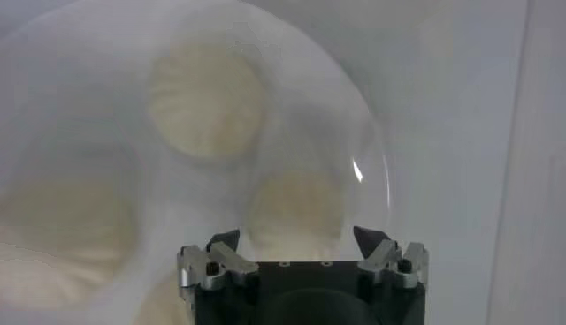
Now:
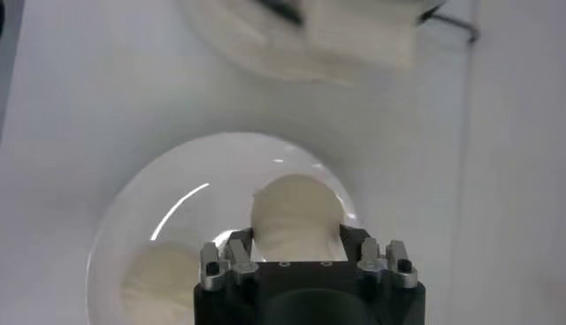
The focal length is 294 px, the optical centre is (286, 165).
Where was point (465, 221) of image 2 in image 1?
[517, 177]
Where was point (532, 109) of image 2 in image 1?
out of view
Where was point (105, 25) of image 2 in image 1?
out of view
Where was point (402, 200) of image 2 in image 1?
[438, 143]
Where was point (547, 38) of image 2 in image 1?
out of view
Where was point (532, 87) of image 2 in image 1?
out of view
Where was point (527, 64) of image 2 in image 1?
out of view
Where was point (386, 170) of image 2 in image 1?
[419, 97]
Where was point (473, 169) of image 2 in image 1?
[531, 108]
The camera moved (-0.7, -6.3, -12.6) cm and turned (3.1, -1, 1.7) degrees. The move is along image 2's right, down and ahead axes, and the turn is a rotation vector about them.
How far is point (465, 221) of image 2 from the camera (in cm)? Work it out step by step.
Same point in image 1: (517, 177)
Lens distortion: small
Corrected for the turn = (517, 177) rotated by (-3.1, 1, -1.7) degrees = (527, 186)
Disparity in x = 527 - 465 = 62 px
Pixels from centre = 527 - 286 = 241 px
Depth = (focal length · move right - pixels from centre · move ahead) / disparity = (294 · (-0.7) - 241 · (-12.6)) / 62 = (-205.8 - (-3036.6)) / 62 = 2830.8 / 62 = 45.7 cm
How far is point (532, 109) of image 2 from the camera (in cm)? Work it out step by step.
Same point in image 1: out of view, so can't triangulate
Depth ≈ 51.3 cm
